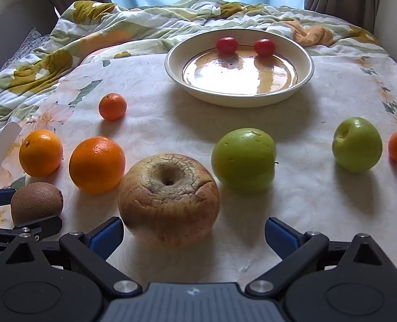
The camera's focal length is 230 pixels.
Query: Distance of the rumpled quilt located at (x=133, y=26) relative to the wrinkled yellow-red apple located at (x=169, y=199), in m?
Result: About 0.919 m.
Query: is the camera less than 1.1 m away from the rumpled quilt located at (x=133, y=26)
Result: Yes.
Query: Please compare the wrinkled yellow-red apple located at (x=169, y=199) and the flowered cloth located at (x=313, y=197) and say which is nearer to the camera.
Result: The wrinkled yellow-red apple.
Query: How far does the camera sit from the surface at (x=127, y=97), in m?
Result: About 0.305 m.
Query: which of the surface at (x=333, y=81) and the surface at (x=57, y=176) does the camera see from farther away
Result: The surface at (x=333, y=81).
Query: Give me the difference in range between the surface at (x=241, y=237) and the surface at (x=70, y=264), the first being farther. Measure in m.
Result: About 0.099 m.
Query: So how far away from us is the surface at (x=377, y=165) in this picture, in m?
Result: About 0.194 m.
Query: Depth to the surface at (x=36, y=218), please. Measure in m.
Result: About 0.173 m.
